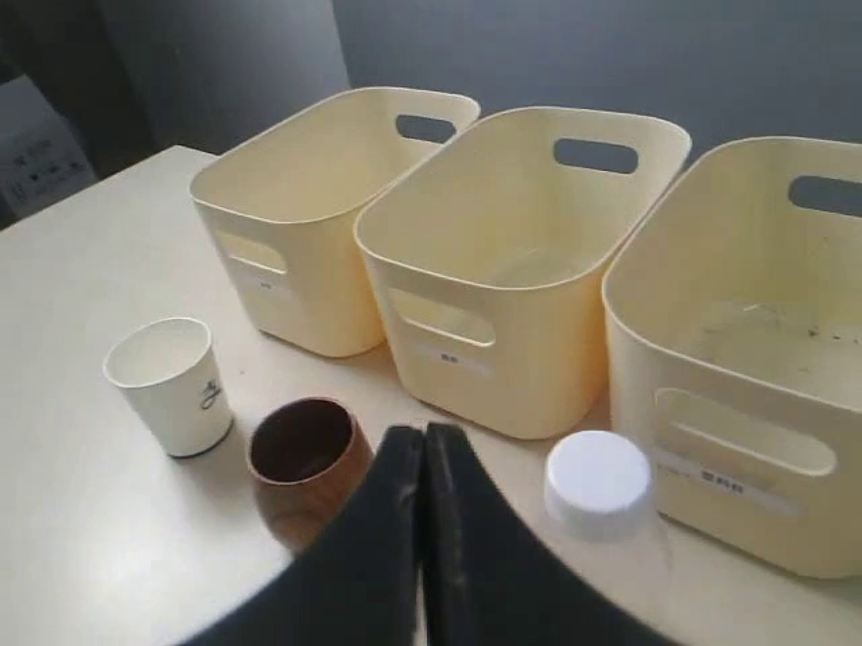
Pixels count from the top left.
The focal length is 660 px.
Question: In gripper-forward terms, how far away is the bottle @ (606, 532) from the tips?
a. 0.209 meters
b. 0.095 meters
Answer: b.

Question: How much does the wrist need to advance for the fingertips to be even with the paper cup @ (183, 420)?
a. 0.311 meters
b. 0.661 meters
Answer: a.

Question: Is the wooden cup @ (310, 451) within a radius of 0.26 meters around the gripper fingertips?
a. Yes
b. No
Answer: b.

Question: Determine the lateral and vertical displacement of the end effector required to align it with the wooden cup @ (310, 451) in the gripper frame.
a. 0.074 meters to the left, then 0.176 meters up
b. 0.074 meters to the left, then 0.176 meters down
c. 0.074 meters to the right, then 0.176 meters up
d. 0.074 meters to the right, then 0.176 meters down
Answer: b.

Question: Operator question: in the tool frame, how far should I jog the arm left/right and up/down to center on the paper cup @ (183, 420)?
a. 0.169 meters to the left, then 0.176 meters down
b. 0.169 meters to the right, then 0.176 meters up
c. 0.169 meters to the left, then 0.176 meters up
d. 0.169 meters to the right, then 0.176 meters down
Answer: a.

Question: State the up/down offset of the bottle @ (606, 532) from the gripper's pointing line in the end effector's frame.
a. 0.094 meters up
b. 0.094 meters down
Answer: b.

